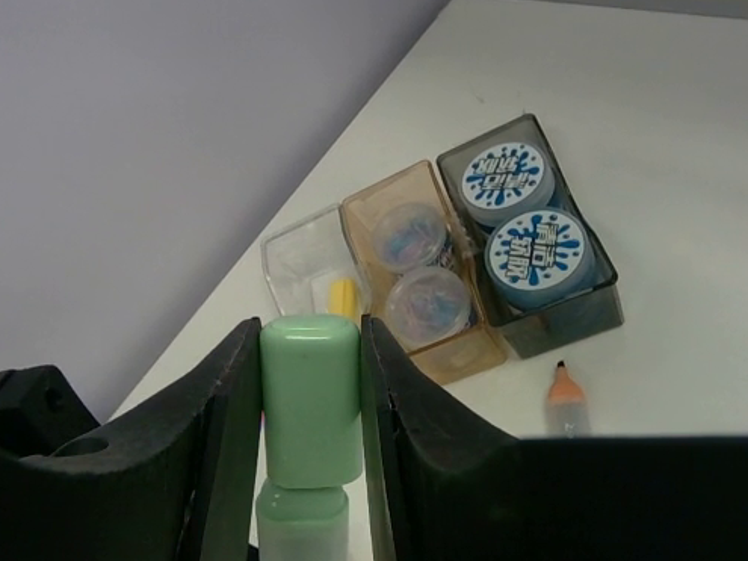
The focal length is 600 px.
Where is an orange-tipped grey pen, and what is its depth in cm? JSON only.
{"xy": [567, 419], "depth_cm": 36.9}
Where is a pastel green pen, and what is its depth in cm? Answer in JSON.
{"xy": [309, 351], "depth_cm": 13.3}
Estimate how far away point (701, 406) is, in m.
0.346
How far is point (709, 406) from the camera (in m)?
0.344
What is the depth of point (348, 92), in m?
0.673
